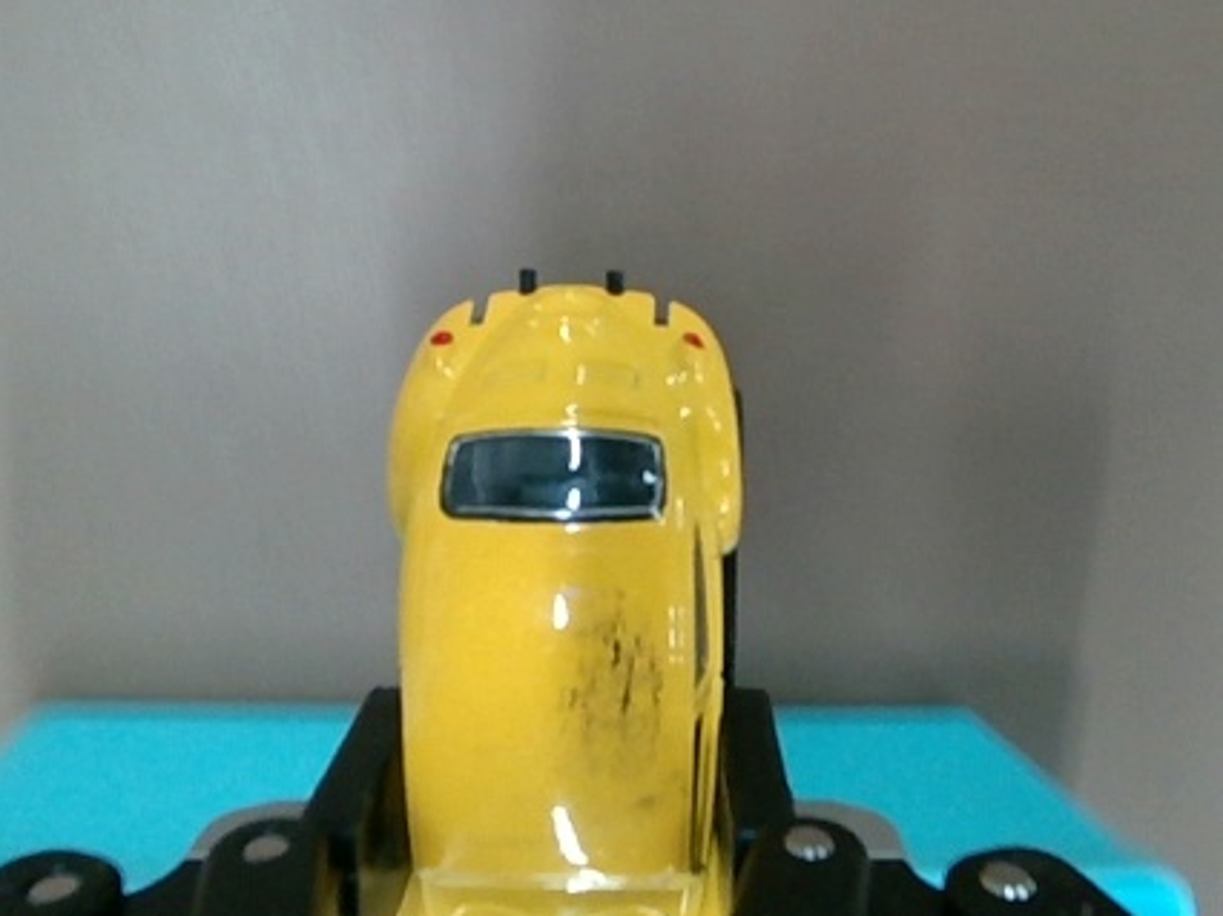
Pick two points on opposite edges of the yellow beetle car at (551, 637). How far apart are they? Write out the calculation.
True size ≈ 4.3 cm
Opposite edges: (400, 637), (730, 637)
Apparent size = 730 - 400 = 330 px
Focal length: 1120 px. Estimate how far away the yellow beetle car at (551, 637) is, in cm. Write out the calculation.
Depth = focal length * true size / apparent size = 1120 * 4.3 / 330 = 14.6 cm
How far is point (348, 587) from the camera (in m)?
0.310
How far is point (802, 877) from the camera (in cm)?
11.0
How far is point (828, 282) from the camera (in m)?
0.311
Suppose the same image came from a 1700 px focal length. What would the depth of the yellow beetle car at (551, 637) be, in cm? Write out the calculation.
Depth = focal length * true size / apparent size = 1700 * 4.3 / 330 = 22.2 cm
